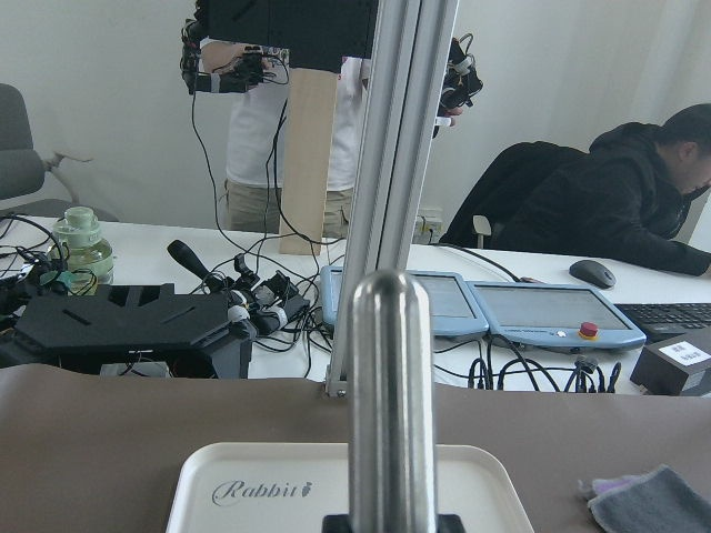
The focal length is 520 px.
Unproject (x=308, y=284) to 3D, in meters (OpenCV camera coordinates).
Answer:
(-0.096, 0.031, 1.033)

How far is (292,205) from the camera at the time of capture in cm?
112.2

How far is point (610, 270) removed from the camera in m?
1.344

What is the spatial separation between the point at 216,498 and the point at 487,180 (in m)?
1.806

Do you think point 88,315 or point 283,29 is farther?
point 283,29

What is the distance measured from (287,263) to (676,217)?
124.6 cm

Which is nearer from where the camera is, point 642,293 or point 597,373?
point 597,373

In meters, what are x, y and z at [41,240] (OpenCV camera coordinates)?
(-0.634, -0.059, 1.040)

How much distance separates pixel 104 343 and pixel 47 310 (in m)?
0.110

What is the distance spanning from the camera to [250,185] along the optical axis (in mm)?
1505

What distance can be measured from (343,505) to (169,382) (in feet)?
0.801

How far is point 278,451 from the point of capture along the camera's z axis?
0.496 metres

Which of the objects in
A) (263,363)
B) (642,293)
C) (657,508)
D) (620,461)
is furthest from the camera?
(642,293)

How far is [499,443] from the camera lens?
555mm

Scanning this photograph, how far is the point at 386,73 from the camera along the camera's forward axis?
1.446ft

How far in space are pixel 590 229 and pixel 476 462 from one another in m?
1.165

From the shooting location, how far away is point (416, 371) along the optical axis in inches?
4.18

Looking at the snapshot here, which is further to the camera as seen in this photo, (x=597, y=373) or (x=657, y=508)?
(x=597, y=373)

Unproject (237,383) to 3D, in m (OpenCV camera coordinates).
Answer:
(-0.135, 0.129, 0.585)

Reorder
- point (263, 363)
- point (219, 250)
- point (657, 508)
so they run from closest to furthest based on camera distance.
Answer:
1. point (657, 508)
2. point (263, 363)
3. point (219, 250)

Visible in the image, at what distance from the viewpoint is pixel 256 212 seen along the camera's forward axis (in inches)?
60.40

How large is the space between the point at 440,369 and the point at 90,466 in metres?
0.519

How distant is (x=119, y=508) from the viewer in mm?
428
